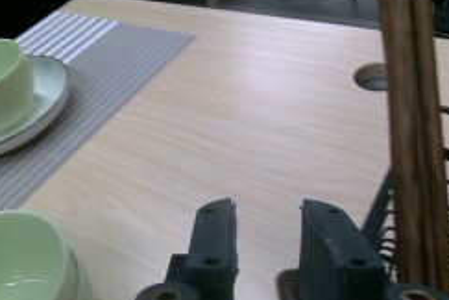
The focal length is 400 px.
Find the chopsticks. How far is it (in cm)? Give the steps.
Position in the image: (412, 137)
Endpoints: (390, 144), (441, 140)
Size in pixels = √((441 − 390)² + (144 − 140)²) = 51 px
Physical size ≈ 2.0 cm
Depth = focal length × physical size ÷ size in pixels = 400 × 2.0 ÷ 51 = 15.7 cm
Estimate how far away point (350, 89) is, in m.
0.411
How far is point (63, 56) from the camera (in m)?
0.566
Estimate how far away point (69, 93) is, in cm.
46.6
